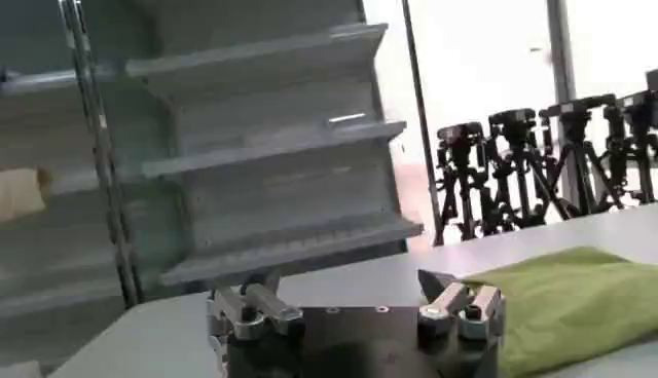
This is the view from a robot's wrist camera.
If I'm looking through this camera, how far away is point (214,210)? Report lengths in cm.

145 cm

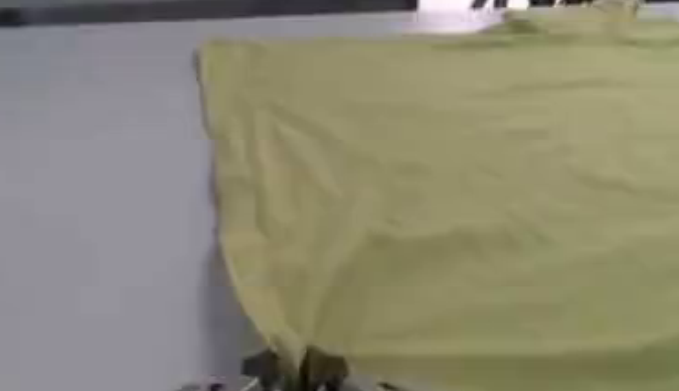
If I'm looking through this camera, how far away is point (382,265)? Report lengths in cm.

28 cm

